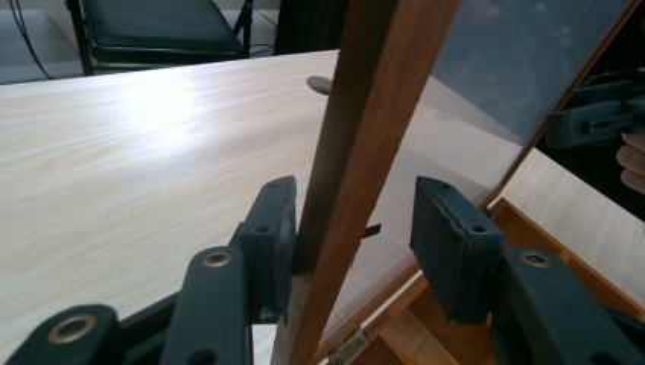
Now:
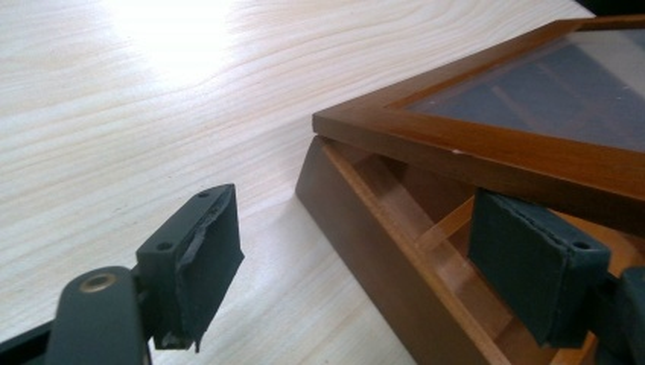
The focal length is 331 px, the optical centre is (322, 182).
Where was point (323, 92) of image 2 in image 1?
hidden
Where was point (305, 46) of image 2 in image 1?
hidden
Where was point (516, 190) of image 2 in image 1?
on the gripper
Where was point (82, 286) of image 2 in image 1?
on the gripper
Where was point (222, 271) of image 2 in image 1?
on the gripper
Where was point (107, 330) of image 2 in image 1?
on the gripper
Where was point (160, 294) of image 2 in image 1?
on the gripper
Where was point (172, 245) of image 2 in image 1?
on the gripper
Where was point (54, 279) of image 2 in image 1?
out of view
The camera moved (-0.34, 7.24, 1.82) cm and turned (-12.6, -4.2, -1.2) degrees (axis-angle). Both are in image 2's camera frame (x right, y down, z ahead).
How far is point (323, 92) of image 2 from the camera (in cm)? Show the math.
Same point in image 1: hidden, so can't triangulate
Depth ≈ 24.4 cm
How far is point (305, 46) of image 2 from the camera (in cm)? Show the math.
Same point in image 1: hidden, so can't triangulate
Depth ≈ 26.6 cm
